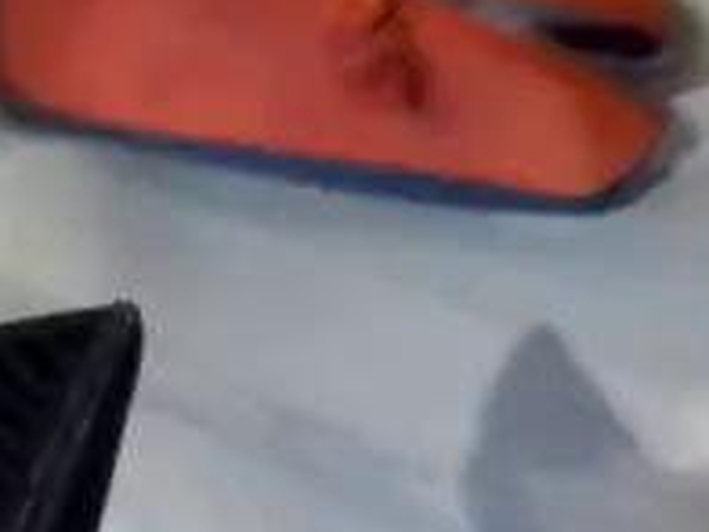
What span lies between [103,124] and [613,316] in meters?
0.157

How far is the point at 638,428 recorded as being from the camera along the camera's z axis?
0.362 metres

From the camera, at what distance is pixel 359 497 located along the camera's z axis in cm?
39.2

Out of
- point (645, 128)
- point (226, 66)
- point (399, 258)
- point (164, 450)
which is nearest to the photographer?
point (645, 128)

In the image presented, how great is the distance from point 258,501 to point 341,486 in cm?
2.8

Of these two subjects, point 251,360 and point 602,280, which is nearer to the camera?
point 602,280

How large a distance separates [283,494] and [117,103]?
4.96 inches

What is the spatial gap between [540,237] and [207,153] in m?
0.110

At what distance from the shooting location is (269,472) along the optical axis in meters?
0.405

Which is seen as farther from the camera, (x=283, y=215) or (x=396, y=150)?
(x=283, y=215)

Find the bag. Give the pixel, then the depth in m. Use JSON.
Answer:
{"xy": [294, 38], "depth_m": 0.340}

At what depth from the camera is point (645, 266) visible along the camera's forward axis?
1.192 feet

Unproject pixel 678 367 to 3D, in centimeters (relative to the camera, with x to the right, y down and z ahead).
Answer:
(8.8, 2.8, 35.8)

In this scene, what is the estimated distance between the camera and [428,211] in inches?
15.33

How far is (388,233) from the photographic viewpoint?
1.291ft

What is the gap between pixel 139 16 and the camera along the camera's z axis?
35.8 cm

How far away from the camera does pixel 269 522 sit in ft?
1.324

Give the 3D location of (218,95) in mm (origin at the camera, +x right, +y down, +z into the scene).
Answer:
(-37, -47, 362)
